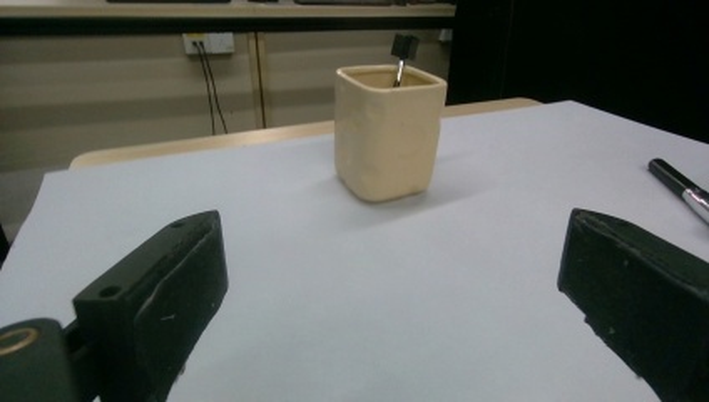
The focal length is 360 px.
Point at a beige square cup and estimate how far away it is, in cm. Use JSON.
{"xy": [387, 116], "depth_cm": 29.3}
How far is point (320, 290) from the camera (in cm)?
25.0
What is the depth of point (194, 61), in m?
1.314
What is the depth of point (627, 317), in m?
0.073
